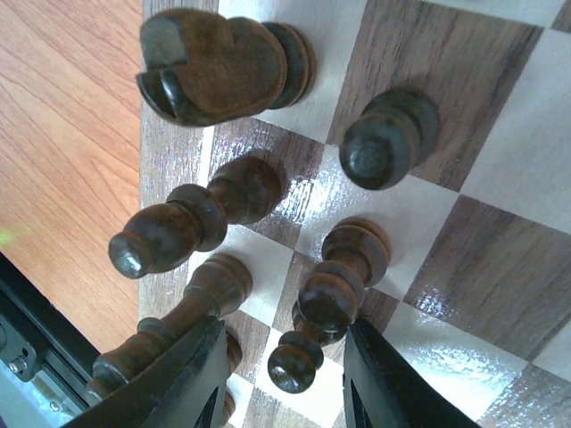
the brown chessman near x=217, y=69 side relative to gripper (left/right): Left.
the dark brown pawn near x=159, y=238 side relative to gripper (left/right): Left.
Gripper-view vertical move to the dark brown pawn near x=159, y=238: Up.
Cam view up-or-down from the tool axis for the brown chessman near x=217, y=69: Up.
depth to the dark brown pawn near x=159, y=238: 2.3 inches.
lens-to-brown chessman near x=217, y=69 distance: 2.0 inches.
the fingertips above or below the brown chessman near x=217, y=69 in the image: Below.
